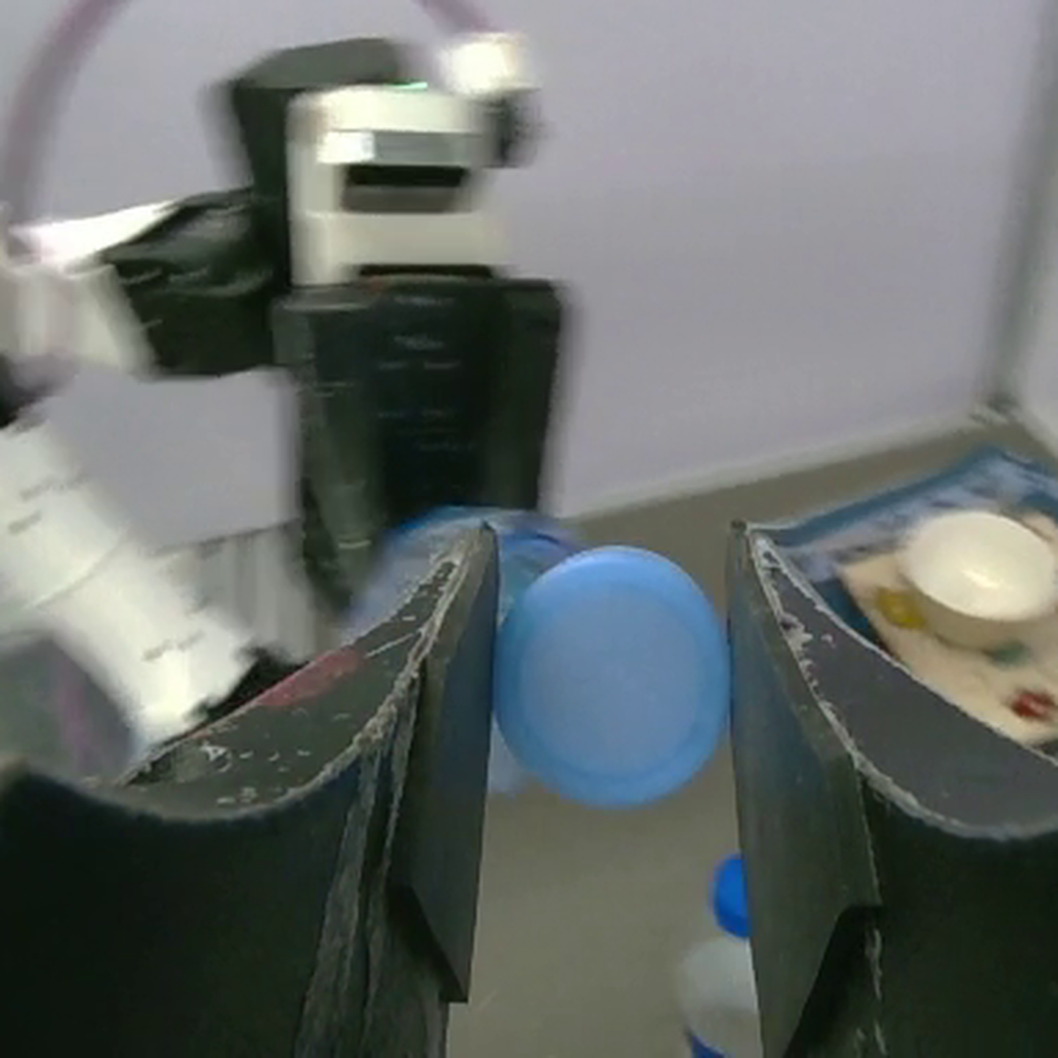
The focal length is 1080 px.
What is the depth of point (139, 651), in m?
0.602
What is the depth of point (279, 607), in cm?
88.8
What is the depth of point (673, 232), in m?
0.923
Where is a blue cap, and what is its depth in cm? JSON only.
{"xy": [613, 643], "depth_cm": 14.1}
